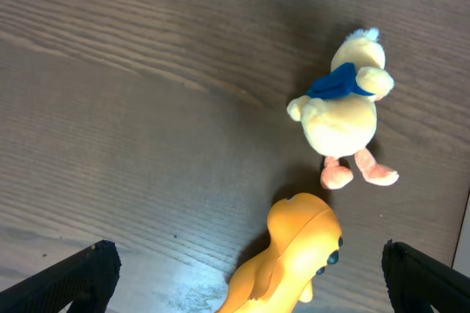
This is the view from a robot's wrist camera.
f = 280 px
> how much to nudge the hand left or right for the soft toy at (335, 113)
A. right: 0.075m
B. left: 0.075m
A.
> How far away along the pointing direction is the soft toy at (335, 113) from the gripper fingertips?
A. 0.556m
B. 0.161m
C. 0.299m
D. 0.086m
B.
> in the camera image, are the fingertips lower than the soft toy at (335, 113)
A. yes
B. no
A.
